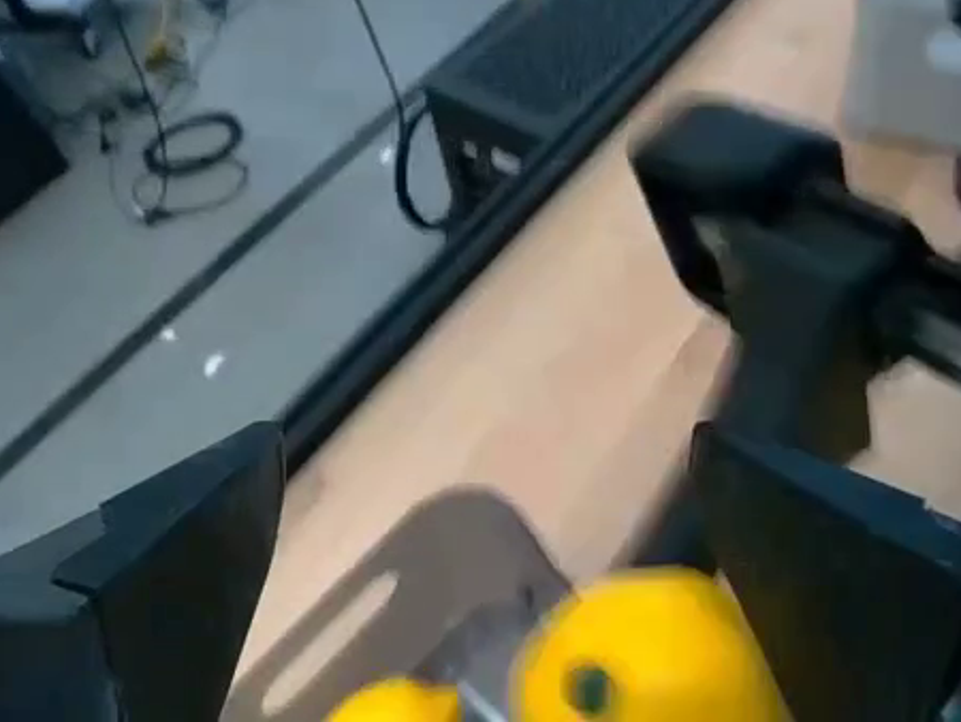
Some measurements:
For alignment with the yellow lemon-shaped fruit at pixel <639, 654>, is a rightward move of the end effector required? yes
